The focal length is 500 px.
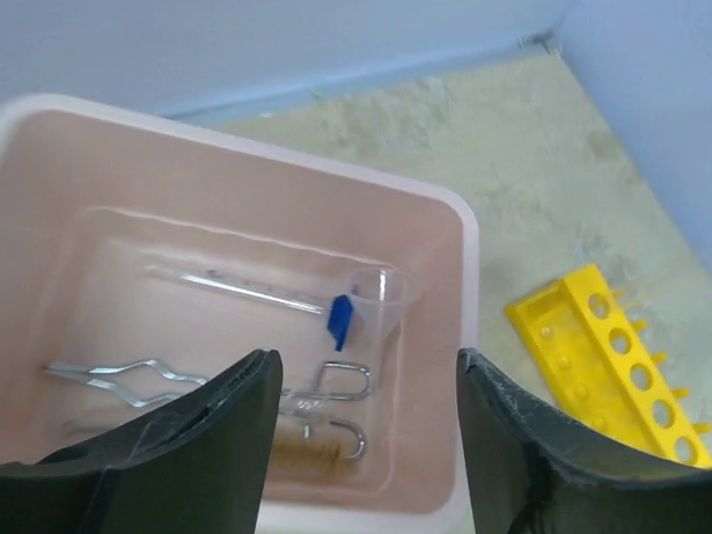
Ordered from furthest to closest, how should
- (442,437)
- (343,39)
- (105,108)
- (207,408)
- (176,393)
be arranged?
(343,39) > (176,393) > (105,108) > (442,437) > (207,408)

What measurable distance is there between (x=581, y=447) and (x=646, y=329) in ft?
1.68

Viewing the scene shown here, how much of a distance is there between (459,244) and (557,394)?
0.22 metres

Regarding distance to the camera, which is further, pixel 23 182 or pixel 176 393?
pixel 176 393

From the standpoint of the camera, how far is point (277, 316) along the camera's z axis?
421mm

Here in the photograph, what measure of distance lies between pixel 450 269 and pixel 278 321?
6.44 inches

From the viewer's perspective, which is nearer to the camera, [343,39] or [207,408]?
[207,408]

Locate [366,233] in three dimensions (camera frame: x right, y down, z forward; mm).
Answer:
(9, -26, 385)

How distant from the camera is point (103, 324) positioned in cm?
38.9

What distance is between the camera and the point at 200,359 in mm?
395

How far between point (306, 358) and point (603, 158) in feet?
1.43

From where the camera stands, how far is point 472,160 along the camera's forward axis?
0.54m

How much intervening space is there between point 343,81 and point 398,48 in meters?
0.07

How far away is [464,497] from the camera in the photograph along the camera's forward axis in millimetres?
257

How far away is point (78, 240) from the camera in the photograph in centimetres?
38.6

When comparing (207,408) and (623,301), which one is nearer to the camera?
(207,408)

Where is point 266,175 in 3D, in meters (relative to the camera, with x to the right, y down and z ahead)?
(-0.058, -0.060, 0.334)

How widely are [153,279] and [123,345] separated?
0.184ft

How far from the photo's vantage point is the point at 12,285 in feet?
1.04

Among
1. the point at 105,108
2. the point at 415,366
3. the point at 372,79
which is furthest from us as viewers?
the point at 372,79

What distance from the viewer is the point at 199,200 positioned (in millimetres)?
372

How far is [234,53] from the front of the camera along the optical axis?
0.45m

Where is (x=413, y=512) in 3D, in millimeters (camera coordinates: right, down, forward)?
(30, 128, 254)
